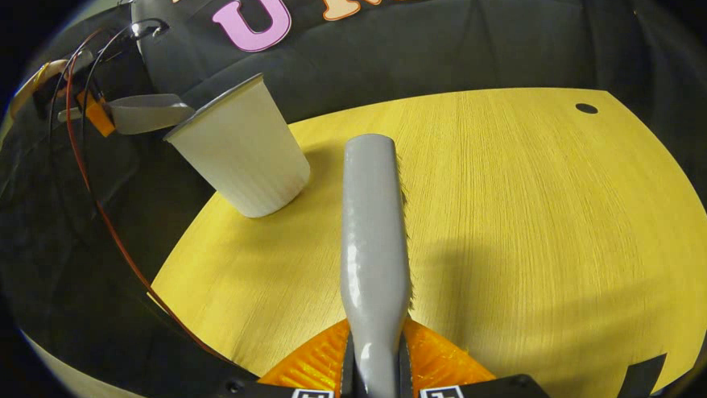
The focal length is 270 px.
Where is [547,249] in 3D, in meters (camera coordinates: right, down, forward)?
(0.174, 0.045, 0.187)

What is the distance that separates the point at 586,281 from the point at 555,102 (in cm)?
39.9

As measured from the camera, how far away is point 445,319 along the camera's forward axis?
7.10 inches

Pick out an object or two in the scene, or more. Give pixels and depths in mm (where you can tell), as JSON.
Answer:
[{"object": "dustpan", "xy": [144, 113]}, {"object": "small grey broom", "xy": [374, 231], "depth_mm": 116}, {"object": "bin", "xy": [241, 151], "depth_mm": 304}, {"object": "yellow desktop", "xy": [543, 222], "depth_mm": 208}]

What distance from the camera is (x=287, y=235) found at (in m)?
0.329

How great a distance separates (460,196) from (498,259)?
0.095 m

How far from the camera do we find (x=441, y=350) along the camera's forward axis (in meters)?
0.092

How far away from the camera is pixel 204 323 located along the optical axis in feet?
0.867

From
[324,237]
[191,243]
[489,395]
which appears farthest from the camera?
[191,243]

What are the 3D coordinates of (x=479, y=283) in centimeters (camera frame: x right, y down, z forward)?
(10.5, 7.7, 19.3)

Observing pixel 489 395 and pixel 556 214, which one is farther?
pixel 556 214

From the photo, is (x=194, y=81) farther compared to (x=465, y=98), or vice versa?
(x=194, y=81)

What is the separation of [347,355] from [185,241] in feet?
1.579

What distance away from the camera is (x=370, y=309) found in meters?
0.097

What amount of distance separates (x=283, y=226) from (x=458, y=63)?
54.6cm

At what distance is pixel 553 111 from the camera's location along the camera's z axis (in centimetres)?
33.9

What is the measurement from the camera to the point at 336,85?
24.94 inches

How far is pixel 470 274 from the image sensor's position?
0.664ft
